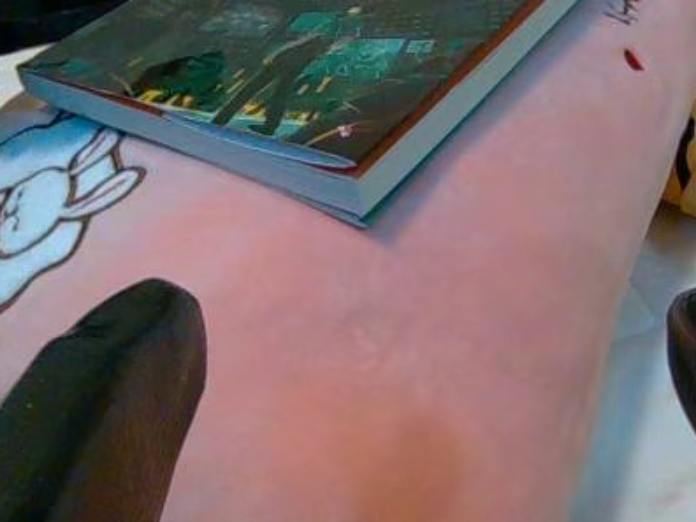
Q1. Please report the distance between the lens and the surface at column 36, row 210. Use metres. Roughly is fine. Reply in plain English.
A1. Estimated at 0.21 meters.

Q2. Please identify which of the surface at column 493, row 13 and the surface at column 435, row 264 is nearest the camera. Reply in plain English.
A2. It looks like the surface at column 435, row 264 is nearer.

Q3. Depth reading at the surface at column 257, row 222 (metres)? Roughly is fine. Reply in plain English.
A3. The surface at column 257, row 222 sits about 0.19 meters away.

